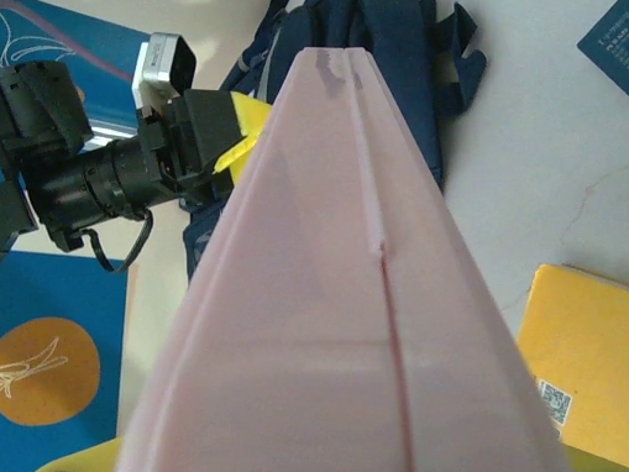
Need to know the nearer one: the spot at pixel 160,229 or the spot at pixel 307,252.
the spot at pixel 307,252
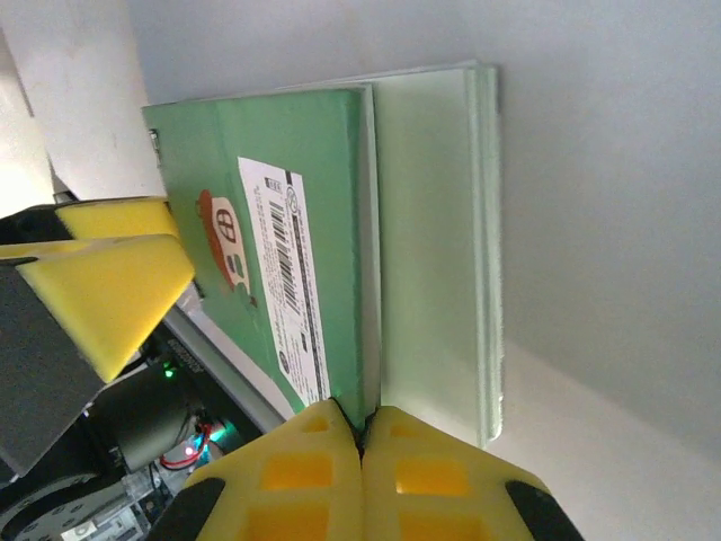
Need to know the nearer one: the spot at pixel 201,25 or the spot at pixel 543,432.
the spot at pixel 543,432
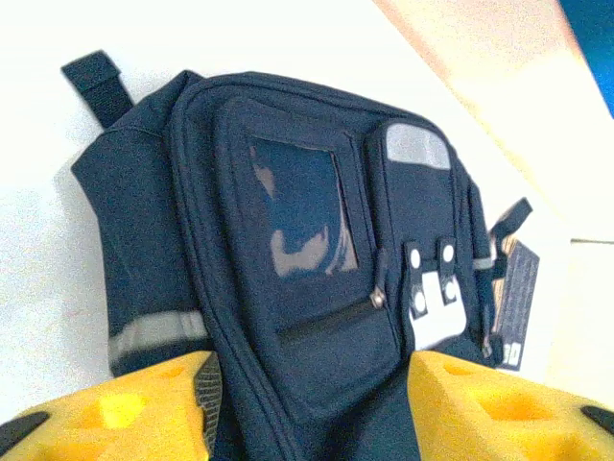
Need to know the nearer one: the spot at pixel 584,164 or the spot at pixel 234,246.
the spot at pixel 234,246
